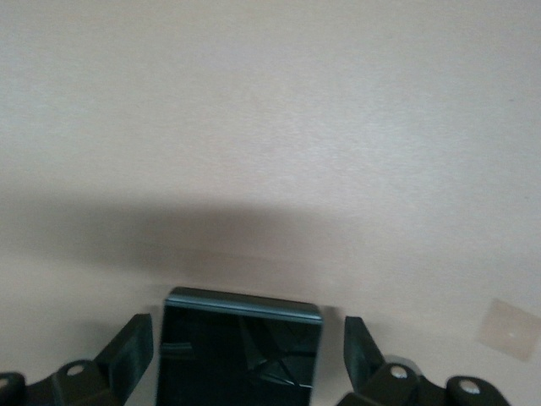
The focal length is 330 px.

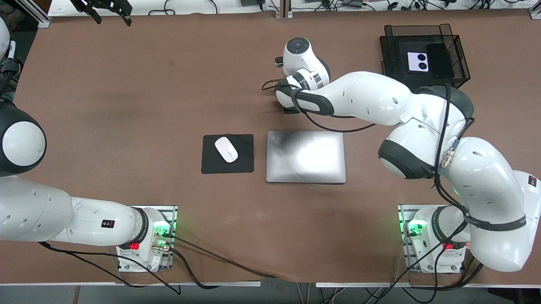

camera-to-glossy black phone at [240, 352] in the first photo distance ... 0.149 metres
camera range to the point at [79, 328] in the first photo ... 0.163 metres
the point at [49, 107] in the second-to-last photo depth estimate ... 0.158 metres
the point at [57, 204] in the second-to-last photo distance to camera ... 0.160 metres
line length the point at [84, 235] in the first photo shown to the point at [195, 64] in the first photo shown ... 0.100 metres
